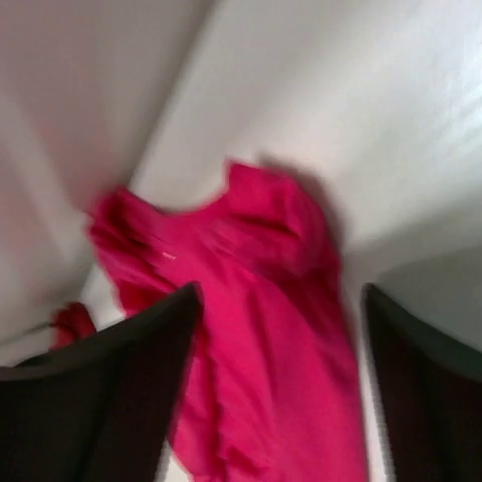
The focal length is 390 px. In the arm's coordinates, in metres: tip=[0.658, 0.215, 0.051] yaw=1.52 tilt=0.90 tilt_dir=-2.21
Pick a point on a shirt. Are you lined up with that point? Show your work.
Shirt: at (247, 301)
Spot straight below the gripper: (316, 273)
Gap right in the picture ≈ -0.032 m
Gap up in the picture ≈ -0.023 m
Picture right, in the arm's axes = (cos(yaw), sin(yaw)) = (cos(1.52), sin(1.52)) = (0.051, 0.999)
Picture up, in the arm's axes = (-sin(yaw), cos(yaw)) = (-0.999, 0.051)
Move = gap right · picture right + gap up · picture up = -0.032 · (0.051, 0.999) + (-0.023) · (-0.999, 0.051) = (0.021, -0.033) m
Goal = tip + move = (0.658, 0.215) + (0.021, -0.033) = (0.679, 0.182) m
Length of the move = √(0.021² + (-0.033)²) = 0.039 m
Lined up (within 0.02 m)? 0.039 ≥ 0.02, so no
